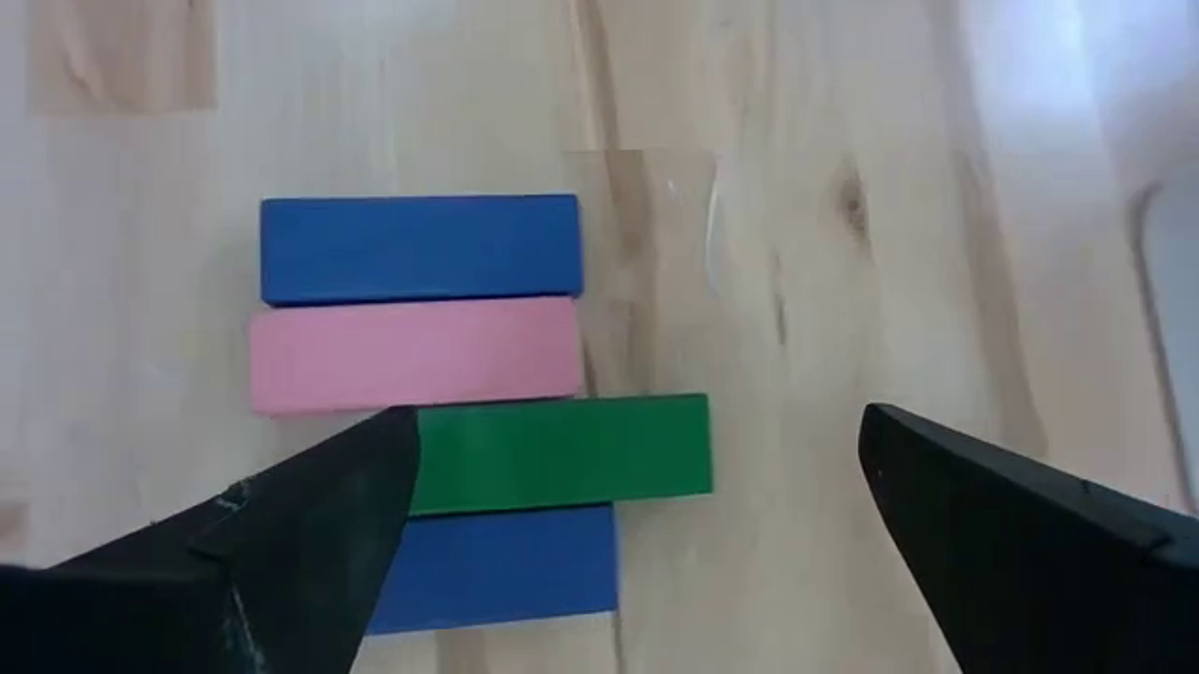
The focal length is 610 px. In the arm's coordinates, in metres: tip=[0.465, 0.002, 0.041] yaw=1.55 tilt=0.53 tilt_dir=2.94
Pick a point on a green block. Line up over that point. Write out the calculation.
Green block: at (551, 452)
Going straight down, the gripper lands at: (623, 435)
Error right in the picture ≈ -0.017 m
Error up in the picture ≈ -0.004 m
Picture right, in the arm's axes = (cos(yaw), sin(yaw)) = (cos(1.55), sin(1.55)) = (0.021, 1.000)
Picture up, in the arm's axes = (-sin(yaw), cos(yaw)) = (-1.000, 0.021)
Move = error right × picture right + error up × picture up = -0.017 × (0.021, 1.000) + (-0.004) × (-1.000, 0.021) = (0.004, -0.017) m
Goal = tip + move = (0.465, 0.002) + (0.004, -0.017) = (0.469, -0.015) m
Distance to move = √(0.004² + (-0.017)²) = 0.017 m
Already lined up (within 0.02 m)? 0.017 < 0.02, so yes
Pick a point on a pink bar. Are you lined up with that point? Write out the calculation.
Pink bar: at (371, 356)
Going straight down, the gripper lands at: (623, 435)
Error right in the picture ≈ -0.058 m
Error up in the picture ≈ 0.017 m
Picture right, in the arm's axes = (cos(yaw), sin(yaw)) = (cos(1.55), sin(1.55)) = (0.021, 1.000)
Picture up, in the arm's axes = (-sin(yaw), cos(yaw)) = (-1.000, 0.021)
Move = error right × picture right + error up × picture up = -0.058 × (0.021, 1.000) + 0.017 × (-1.000, 0.021) = (-0.018, -0.058) m
Goal = tip + move = (0.465, 0.002) + (-0.018, -0.058) = (0.447, -0.056) m
Distance to move = √((-0.018)² + (-0.058)²) = 0.061 m
Lined up (within 0.02 m)? 0.061 ≥ 0.02, so no
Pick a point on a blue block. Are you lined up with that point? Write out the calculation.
Blue block: at (388, 249)
Going straight down, the gripper lands at: (623, 435)
Error right in the picture ≈ -0.056 m
Error up in the picture ≈ 0.042 m
Picture right, in the arm's axes = (cos(yaw), sin(yaw)) = (cos(1.55), sin(1.55)) = (0.021, 1.000)
Picture up, in the arm's axes = (-sin(yaw), cos(yaw)) = (-1.000, 0.021)
Move = error right × picture right + error up × picture up = -0.056 × (0.021, 1.000) + 0.042 × (-1.000, 0.021) = (-0.043, -0.055) m
Goal = tip + move = (0.465, 0.002) + (-0.043, -0.055) = (0.422, -0.053) m
Distance to move = √((-0.043)² + (-0.055)²) = 0.070 m
Lined up (within 0.02 m)? 0.070 ≥ 0.02, so no
